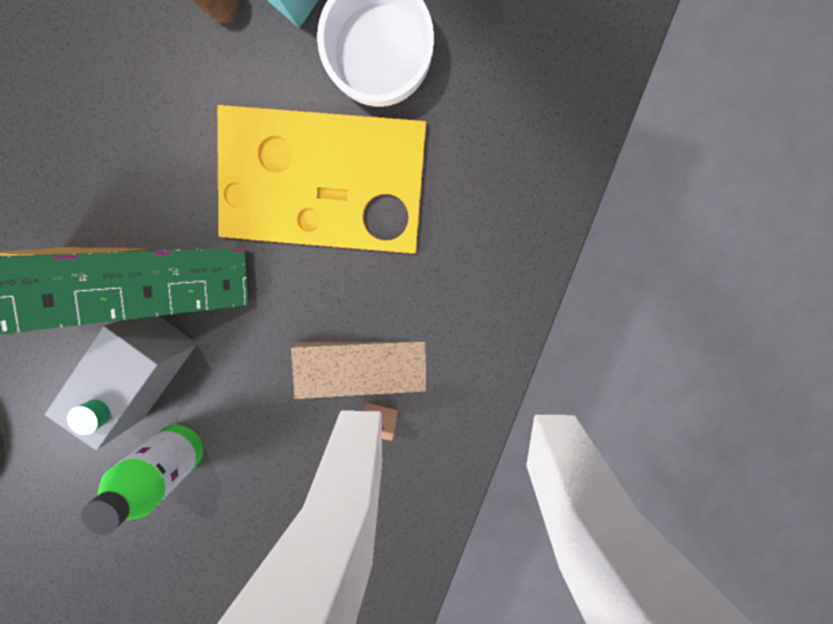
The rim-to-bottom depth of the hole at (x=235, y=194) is 0.003 m.
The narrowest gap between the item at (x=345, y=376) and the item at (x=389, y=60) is 0.208 m.
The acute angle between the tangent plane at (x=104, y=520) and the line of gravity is 90°.
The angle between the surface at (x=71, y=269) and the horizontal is 45°.
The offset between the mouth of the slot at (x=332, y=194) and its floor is 0.005 m.
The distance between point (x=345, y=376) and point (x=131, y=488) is 0.196 m.
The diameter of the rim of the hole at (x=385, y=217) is 0.042 m.
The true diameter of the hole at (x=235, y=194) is 0.021 m.
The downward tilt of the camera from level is 78°.
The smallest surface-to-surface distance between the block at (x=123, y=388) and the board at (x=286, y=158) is 0.103 m.
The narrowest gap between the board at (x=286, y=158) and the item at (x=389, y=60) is 0.009 m.
